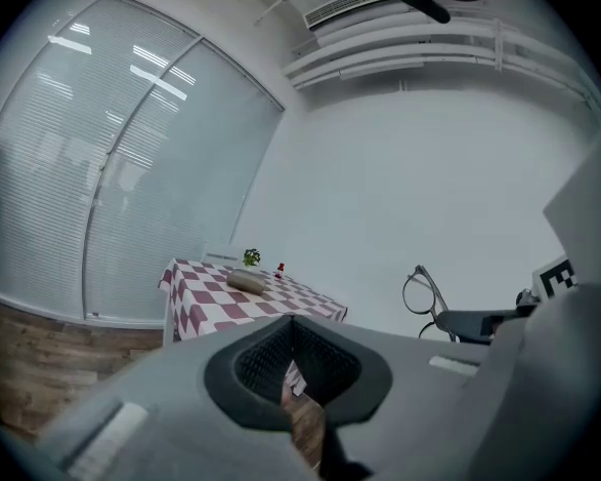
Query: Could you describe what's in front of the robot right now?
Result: A table with a checkered cloth stands by a plain white wall, with a rounded brownish object, a green plant and a small red item on it. To the left are tall glass panels with blinds above a wooden floor, and pipes run along the wall near the ceiling. Dark gripper fingers fill the bottom of the view, and a pair of glasses is visible on the right.
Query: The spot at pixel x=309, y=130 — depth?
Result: 1.478 m
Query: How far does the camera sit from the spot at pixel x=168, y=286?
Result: 0.578 m
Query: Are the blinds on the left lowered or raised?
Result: They are lowered, covering the glass panels.
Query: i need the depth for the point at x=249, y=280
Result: 0.588 m
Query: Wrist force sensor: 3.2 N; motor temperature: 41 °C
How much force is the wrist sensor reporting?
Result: The wrist sensor is reporting 3.2 N.
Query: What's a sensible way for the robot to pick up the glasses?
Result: Grip them gently by the frame and avoid touching or squeezing the lenses.
